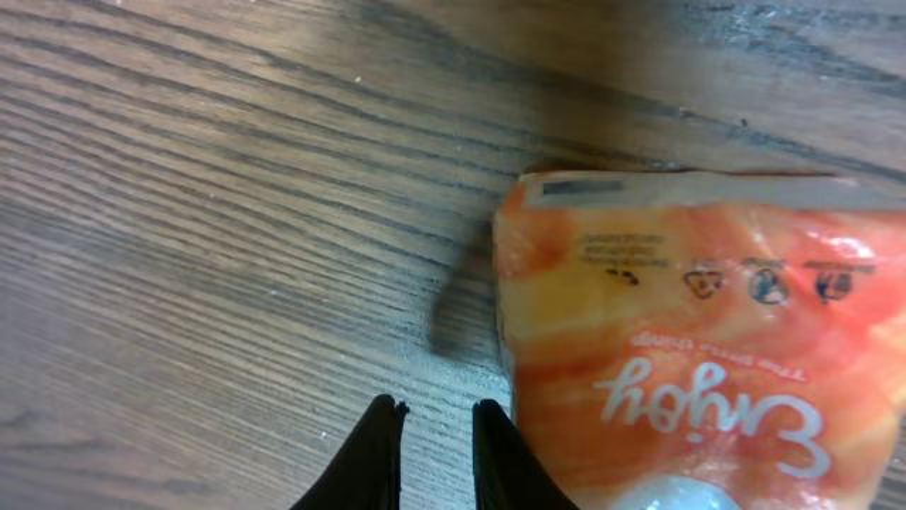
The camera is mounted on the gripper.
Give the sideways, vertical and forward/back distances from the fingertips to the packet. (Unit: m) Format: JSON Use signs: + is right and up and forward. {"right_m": 0.035, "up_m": 0.041, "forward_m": -0.017}
